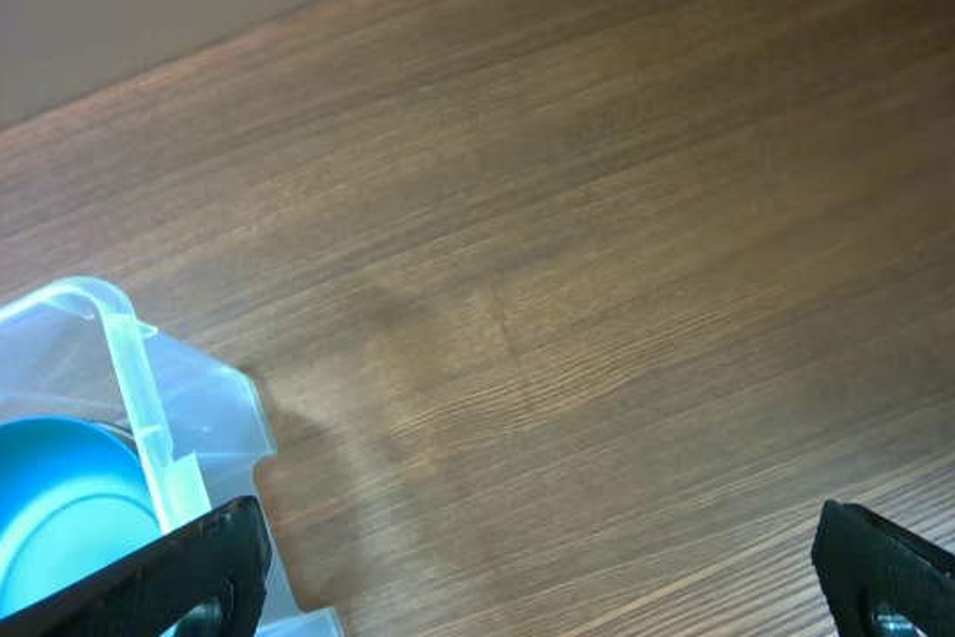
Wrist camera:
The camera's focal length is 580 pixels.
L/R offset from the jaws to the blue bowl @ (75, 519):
Left: 0.287 m.
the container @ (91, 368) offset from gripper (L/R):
Left: 0.257 m.
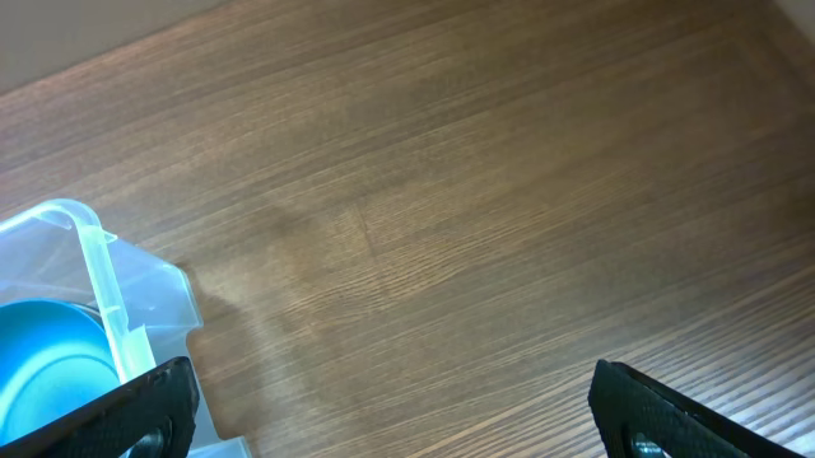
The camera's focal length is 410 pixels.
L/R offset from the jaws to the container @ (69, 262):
Left: 0.256 m.
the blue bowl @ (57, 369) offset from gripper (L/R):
Left: 0.288 m.
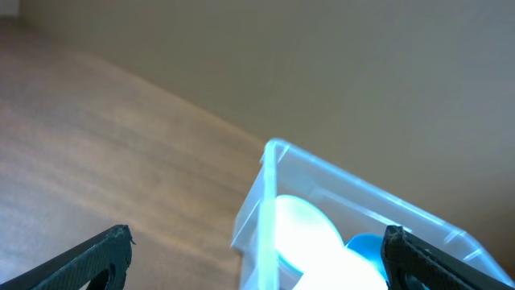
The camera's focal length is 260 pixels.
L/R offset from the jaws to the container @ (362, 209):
Right: 0.161 m.
